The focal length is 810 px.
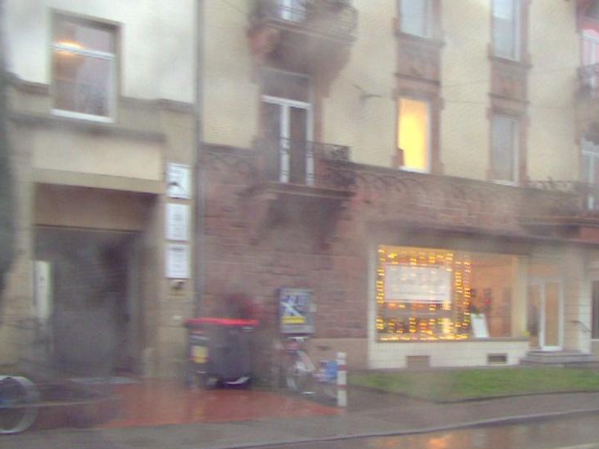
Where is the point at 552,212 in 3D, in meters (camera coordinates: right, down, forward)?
(7.41, -0.31, 24.00)

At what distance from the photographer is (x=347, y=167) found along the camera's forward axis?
20.3 metres

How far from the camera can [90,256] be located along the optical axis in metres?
22.7

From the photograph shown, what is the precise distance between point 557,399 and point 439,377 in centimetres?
234

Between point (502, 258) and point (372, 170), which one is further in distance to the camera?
point (502, 258)

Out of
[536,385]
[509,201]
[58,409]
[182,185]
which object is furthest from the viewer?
[509,201]

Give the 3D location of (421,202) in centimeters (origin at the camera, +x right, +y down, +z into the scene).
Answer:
(330, -53, 2208)

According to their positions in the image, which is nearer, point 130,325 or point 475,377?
point 475,377

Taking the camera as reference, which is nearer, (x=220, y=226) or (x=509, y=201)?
(x=220, y=226)

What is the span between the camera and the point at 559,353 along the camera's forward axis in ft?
78.4

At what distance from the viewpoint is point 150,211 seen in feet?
58.4

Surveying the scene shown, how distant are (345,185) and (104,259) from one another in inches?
263

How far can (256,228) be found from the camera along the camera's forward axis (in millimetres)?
19177

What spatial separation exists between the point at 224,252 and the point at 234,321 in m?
3.46

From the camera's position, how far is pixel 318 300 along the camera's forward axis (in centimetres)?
2004

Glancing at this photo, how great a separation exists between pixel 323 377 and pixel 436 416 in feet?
8.05

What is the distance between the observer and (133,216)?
1828 cm

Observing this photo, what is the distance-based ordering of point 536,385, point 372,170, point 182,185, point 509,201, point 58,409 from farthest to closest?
point 509,201, point 372,170, point 182,185, point 536,385, point 58,409

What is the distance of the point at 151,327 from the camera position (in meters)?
17.4

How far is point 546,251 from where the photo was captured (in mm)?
25125

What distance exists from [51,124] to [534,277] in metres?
15.4

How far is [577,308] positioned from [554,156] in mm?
4588

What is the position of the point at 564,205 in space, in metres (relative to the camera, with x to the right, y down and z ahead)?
(8.12, -0.55, 25.18)
